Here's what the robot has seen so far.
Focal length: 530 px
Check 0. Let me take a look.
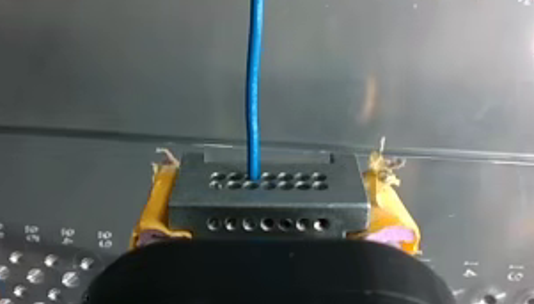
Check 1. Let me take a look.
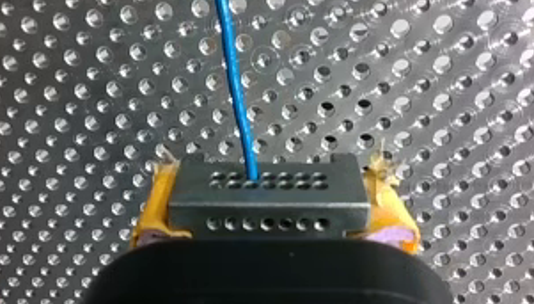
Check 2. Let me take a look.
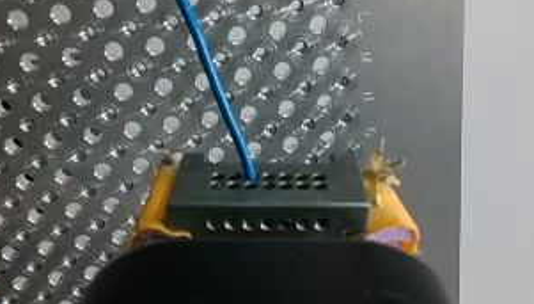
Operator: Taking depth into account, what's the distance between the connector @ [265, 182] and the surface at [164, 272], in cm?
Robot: Around 3.9 centimetres.
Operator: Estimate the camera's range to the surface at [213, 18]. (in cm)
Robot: Around 28.7 centimetres.
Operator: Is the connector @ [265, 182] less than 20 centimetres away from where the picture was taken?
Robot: Yes.
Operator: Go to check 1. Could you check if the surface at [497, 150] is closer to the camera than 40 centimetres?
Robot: Yes.
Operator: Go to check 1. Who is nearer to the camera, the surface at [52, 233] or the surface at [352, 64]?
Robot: The surface at [352, 64].
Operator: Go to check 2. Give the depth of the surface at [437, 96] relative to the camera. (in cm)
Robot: Around 30.9 centimetres.
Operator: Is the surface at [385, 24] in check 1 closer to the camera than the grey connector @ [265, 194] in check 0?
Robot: No.
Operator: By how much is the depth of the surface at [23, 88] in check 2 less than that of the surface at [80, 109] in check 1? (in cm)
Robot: 4.3 centimetres.
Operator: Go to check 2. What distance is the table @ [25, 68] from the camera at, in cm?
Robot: Around 27.3 centimetres.
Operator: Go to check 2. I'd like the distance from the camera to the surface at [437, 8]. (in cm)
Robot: Around 29.1 centimetres.
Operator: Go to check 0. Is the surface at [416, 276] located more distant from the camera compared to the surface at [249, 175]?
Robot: No.
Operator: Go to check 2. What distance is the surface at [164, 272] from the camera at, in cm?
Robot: Around 8.2 centimetres.
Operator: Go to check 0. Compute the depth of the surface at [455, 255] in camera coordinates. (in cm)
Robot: Around 26.9 centimetres.
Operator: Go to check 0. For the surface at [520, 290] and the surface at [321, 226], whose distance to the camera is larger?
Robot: The surface at [520, 290].
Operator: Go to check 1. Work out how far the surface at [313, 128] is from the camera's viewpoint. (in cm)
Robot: Around 29.7 centimetres.
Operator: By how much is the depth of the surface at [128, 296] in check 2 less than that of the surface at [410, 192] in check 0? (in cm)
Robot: 18.6 centimetres.
